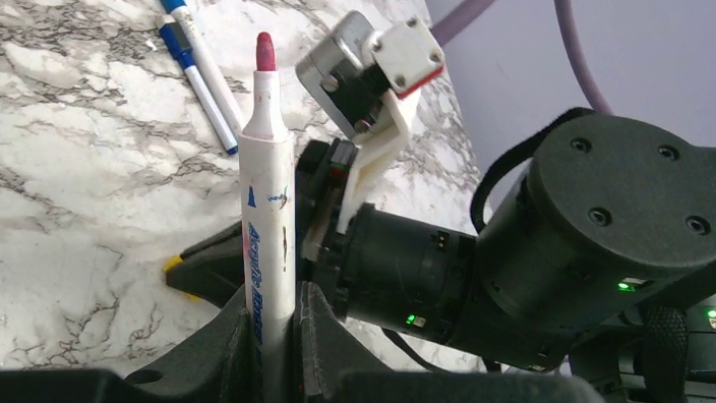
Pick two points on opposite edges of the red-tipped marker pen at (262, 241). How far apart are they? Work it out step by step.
True size ≈ 1.2 cm
Edge pixels: (245, 242), (294, 240)
Size in pixels = √((294 − 245)² + (242 − 240)²) = 49 px
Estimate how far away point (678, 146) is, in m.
0.136
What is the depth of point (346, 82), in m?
0.155
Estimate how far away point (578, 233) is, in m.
0.123
